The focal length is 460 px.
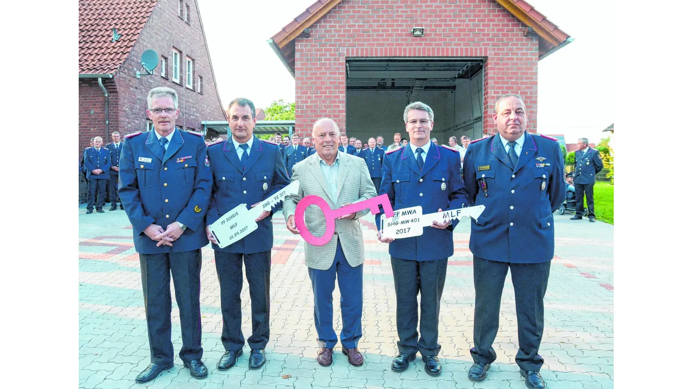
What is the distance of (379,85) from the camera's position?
20922 mm

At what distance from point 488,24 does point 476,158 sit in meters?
8.51

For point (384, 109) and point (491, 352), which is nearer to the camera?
point (491, 352)

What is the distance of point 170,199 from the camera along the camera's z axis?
363 centimetres

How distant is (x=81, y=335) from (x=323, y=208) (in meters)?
2.90

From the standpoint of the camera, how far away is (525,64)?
11.0 metres

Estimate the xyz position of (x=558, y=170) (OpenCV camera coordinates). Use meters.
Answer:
(1.66, -0.18, 3.57)

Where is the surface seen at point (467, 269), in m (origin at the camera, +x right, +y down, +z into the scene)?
(1.91, 1.17, 7.18)

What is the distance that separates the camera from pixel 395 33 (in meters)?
11.0

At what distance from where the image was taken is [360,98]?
2189 centimetres

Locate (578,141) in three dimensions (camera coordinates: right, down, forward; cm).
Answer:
(661, -152, 1299)

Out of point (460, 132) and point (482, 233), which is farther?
point (460, 132)

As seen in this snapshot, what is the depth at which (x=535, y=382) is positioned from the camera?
11.3 ft

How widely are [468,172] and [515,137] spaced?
0.46 meters

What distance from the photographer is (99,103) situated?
16734mm

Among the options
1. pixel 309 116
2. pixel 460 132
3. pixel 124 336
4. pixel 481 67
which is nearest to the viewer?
pixel 124 336

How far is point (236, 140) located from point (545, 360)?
326cm

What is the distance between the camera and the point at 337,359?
398 centimetres

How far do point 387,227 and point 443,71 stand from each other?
15080 mm

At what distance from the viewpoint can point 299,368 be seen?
3.81 m

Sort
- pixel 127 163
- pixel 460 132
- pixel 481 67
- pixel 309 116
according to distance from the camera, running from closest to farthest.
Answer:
pixel 127 163 < pixel 309 116 < pixel 481 67 < pixel 460 132

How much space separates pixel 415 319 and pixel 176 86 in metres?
21.1

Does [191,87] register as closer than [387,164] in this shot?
No
